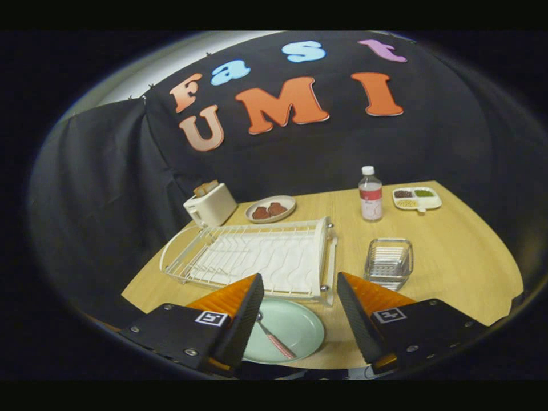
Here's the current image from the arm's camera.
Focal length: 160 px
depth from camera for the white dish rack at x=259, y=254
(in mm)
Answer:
393 mm.
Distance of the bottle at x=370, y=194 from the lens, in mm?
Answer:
351 mm.
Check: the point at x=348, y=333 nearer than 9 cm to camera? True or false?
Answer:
False.
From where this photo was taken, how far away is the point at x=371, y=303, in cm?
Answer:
7.3 cm.
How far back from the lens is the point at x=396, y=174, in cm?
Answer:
50.1 cm.
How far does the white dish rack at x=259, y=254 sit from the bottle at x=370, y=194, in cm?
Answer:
32.4 cm.
